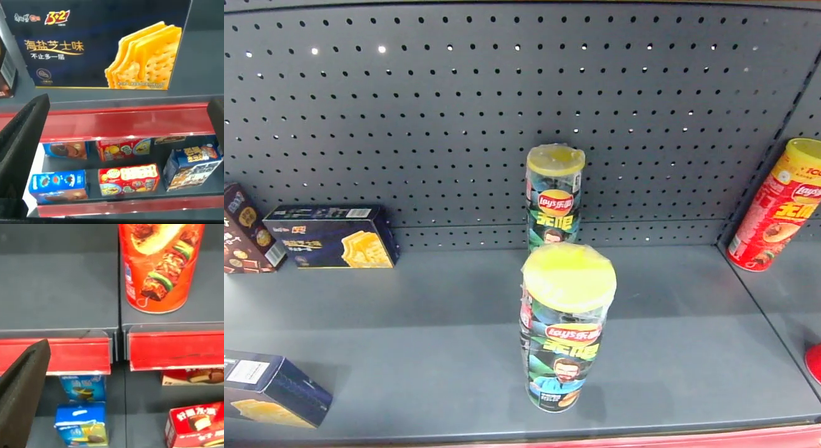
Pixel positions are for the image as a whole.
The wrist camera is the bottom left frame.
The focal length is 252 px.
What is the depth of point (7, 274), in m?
0.308
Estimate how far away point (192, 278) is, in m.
0.295
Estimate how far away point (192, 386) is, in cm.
68.6
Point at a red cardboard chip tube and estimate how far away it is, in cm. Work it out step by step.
Position in the image: (159, 261)
Edge pixels: (123, 266), (195, 266)
Span in pixels = 195 - 123 = 72 px
Real span: about 6.7 cm
Distance from the camera = focal length * real span / span in pixels = 252 * 6.7 / 72 = 23.5 cm
